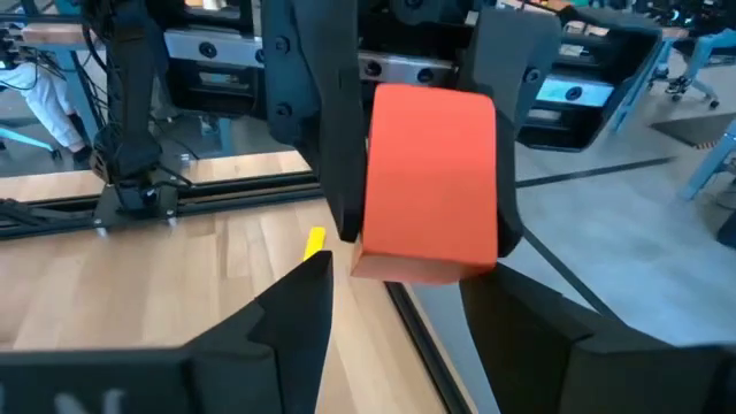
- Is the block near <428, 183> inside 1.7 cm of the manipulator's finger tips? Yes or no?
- no
